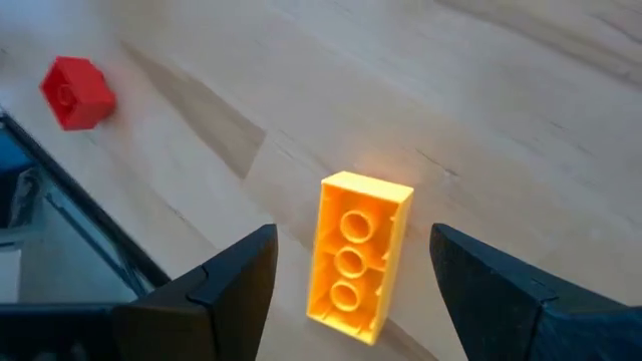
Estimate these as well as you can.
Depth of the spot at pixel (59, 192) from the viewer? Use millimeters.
266 millimeters
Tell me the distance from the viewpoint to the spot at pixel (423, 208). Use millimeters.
134 millimeters
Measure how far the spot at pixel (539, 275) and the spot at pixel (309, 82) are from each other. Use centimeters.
11.2 centimeters
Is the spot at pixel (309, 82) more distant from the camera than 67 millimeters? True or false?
true
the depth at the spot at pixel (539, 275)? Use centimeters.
7.0 centimeters
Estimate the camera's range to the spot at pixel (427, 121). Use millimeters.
126 millimeters
